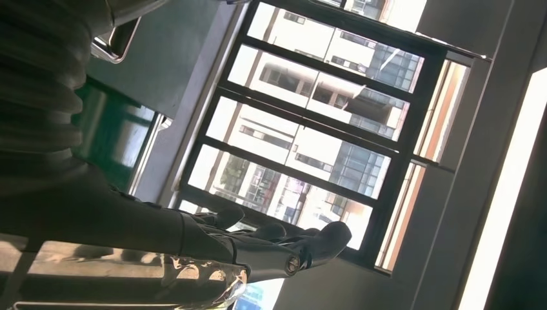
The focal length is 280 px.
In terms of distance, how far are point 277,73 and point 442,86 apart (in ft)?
5.231

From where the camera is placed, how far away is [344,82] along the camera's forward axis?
2.780 m

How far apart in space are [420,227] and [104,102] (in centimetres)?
255.0

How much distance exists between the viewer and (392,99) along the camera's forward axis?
2.697 m

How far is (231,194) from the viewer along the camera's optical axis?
2723 millimetres

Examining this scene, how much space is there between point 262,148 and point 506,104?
2.143 m

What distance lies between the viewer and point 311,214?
102.74 inches

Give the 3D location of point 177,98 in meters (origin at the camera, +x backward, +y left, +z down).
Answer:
(-0.787, 0.271, -0.171)

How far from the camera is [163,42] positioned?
63.5 cm

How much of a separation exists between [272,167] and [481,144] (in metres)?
1.793

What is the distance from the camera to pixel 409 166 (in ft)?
8.339

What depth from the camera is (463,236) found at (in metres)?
2.159

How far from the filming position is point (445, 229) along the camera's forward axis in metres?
2.183

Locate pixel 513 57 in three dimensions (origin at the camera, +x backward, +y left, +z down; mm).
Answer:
(-2357, -2067, -864)

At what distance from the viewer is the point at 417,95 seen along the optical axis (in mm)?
2643

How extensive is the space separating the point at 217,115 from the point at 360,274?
1981 mm

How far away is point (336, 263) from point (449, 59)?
2209mm

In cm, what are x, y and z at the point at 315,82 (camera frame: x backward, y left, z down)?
(-281.3, -43.0, -76.6)
